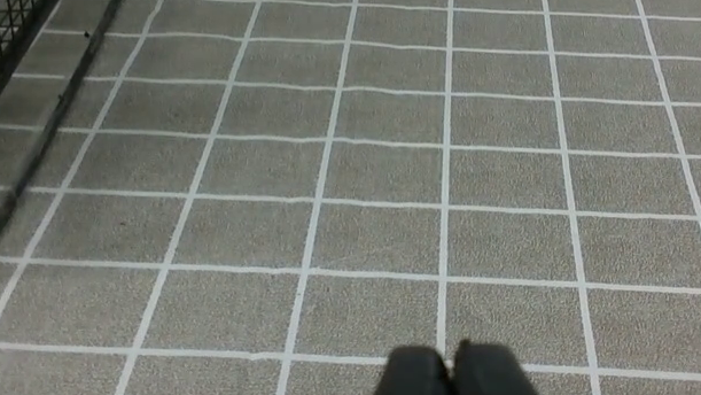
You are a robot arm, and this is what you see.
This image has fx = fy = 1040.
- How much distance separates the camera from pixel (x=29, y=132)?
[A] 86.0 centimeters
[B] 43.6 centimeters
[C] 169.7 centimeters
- B
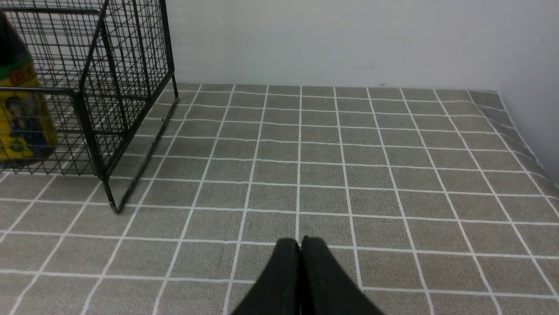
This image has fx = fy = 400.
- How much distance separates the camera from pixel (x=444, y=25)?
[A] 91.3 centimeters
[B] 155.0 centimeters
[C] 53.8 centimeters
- C
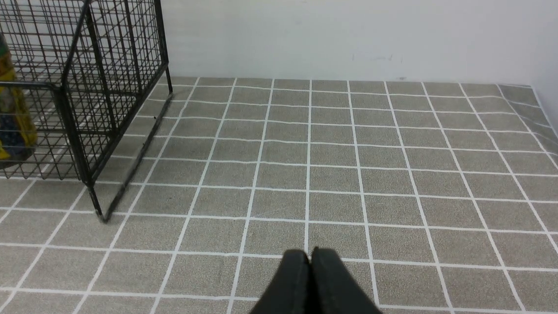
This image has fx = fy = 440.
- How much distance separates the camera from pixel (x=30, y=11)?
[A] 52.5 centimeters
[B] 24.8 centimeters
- A
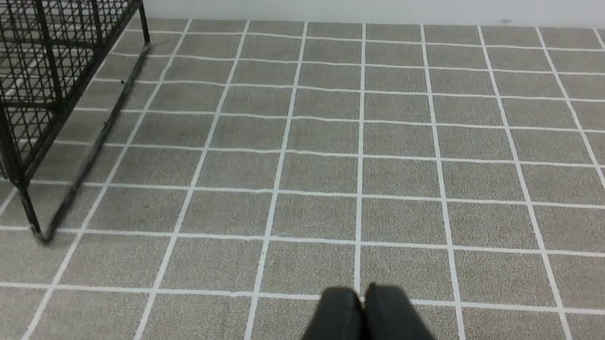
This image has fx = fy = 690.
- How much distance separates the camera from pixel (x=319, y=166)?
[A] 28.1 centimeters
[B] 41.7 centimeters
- B
